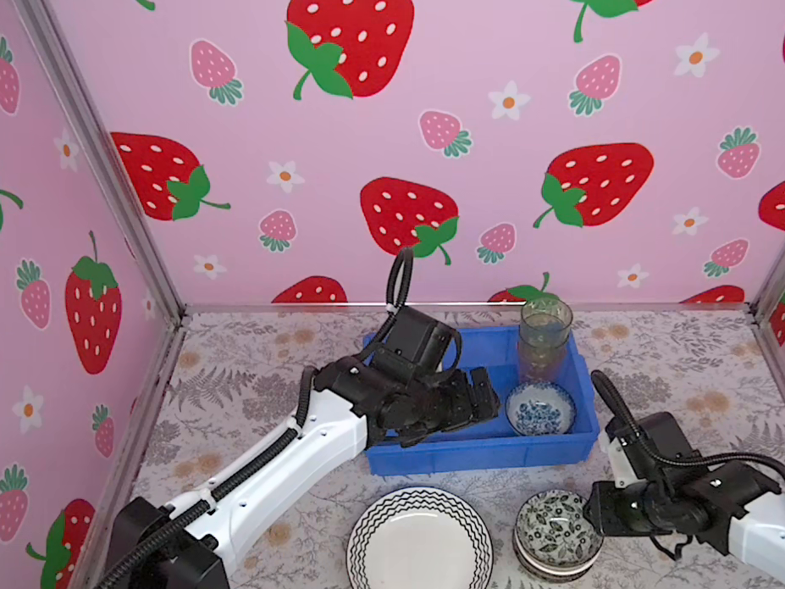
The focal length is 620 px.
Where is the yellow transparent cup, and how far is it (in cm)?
(544, 351), 100.9 cm
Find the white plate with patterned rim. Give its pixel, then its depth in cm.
(417, 557), 89.0 cm
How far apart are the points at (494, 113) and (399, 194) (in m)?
0.22
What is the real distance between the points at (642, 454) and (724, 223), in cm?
65.6
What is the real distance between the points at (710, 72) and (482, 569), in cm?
80.5
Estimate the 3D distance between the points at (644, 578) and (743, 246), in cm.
66.5
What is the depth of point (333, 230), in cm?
114.7
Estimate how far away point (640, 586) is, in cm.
88.9
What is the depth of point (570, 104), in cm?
96.1
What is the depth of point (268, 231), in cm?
114.4
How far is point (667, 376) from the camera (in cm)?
113.4
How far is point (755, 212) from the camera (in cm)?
111.9
